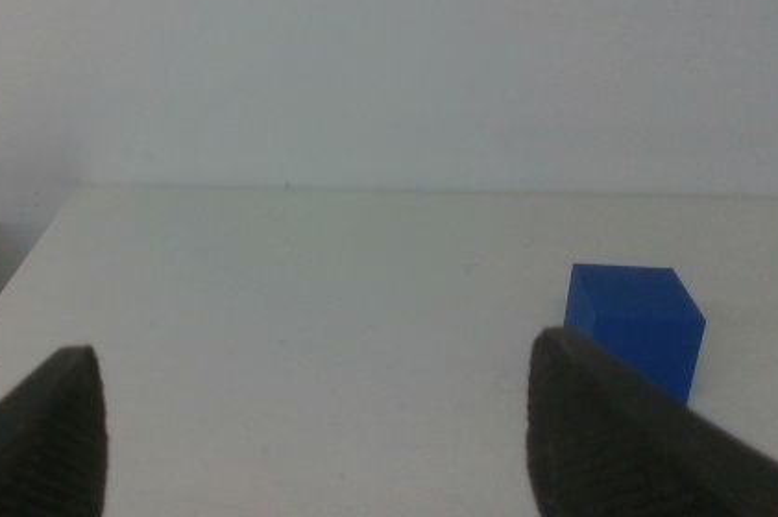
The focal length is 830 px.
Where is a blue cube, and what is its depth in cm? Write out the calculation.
Pixel: (632, 311)
Endpoints: (573, 267), (697, 350)
Apparent size = sqrt((697 - 573)**2 + (350 - 267)**2) = 149 px
Physical size ~ 7.0 cm
Depth = focal length * physical size / apparent size = 830 * 7.0 / 149 = 39.0 cm
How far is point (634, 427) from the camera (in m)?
0.087
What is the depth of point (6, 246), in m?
0.716
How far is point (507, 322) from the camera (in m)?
0.492
